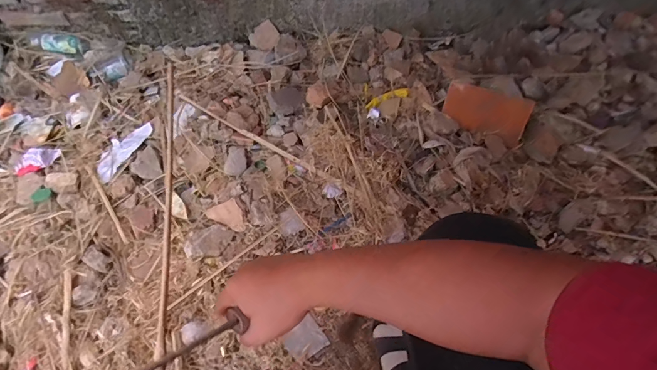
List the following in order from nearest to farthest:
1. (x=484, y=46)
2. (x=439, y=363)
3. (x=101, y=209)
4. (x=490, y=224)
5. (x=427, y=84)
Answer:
(x=439, y=363) < (x=490, y=224) < (x=101, y=209) < (x=427, y=84) < (x=484, y=46)

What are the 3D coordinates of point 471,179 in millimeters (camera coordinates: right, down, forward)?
(331, -14, 858)

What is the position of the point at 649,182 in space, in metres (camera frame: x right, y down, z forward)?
(0.770, -0.005, 0.883)

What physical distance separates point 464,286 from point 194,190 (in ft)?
2.454

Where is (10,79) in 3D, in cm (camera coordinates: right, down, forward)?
(-95.1, -31.7, 113.6)

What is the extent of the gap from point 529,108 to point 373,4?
0.564 metres

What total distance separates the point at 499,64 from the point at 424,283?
1.043 metres

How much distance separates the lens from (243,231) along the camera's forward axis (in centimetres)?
85.8

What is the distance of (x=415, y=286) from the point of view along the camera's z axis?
0.329 metres

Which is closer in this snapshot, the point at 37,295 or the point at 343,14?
the point at 37,295

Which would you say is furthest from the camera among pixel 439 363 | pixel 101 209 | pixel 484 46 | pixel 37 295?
pixel 484 46

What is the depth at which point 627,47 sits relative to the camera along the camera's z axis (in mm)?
1224

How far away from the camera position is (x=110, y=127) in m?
1.049

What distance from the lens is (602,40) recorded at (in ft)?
3.992

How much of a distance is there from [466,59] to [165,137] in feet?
3.066

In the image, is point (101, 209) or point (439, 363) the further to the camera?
point (101, 209)

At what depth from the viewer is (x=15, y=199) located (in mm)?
929

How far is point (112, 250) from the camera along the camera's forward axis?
0.854 metres

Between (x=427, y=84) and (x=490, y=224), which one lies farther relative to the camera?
(x=427, y=84)

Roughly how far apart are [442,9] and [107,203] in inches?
42.69

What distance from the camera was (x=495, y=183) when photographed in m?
0.878

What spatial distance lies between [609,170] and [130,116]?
125.4 centimetres

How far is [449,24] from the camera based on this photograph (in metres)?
1.158
